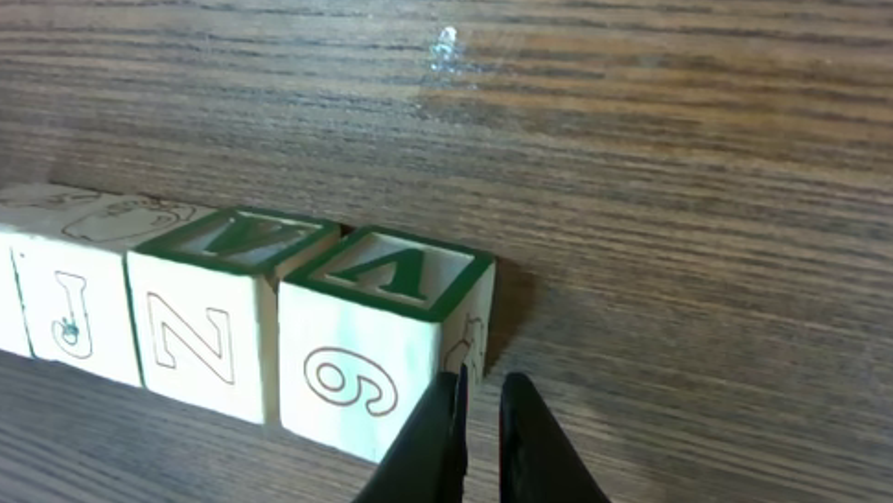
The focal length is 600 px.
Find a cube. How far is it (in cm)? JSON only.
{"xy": [387, 303], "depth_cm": 9.5}
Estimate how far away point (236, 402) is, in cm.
10.7
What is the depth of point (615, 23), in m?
0.099
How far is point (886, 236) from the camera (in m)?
0.094
